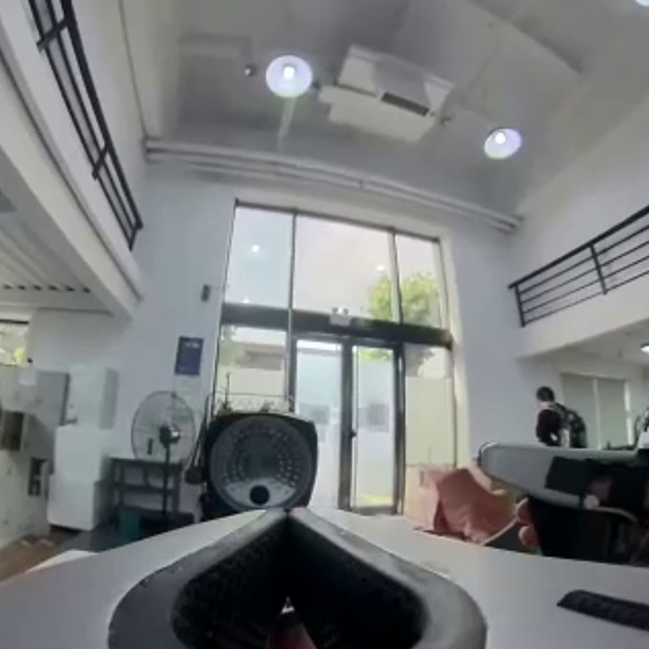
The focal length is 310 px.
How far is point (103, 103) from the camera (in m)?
2.294
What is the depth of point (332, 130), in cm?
421.0
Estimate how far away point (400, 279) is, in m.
4.660
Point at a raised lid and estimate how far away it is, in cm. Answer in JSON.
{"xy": [258, 461], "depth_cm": 69.1}
